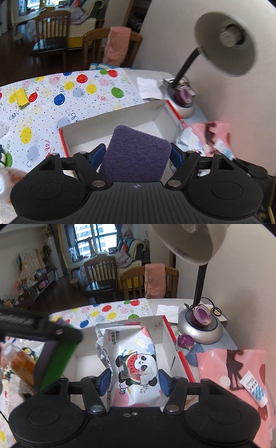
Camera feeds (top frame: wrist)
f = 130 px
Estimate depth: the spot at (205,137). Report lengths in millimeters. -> 428 millimeters
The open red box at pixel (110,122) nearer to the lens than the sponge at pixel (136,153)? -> no
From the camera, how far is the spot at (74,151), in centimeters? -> 29 centimeters
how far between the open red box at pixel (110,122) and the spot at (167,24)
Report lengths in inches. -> 27 inches
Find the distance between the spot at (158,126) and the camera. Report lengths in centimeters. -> 40 centimeters
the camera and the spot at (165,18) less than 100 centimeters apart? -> yes
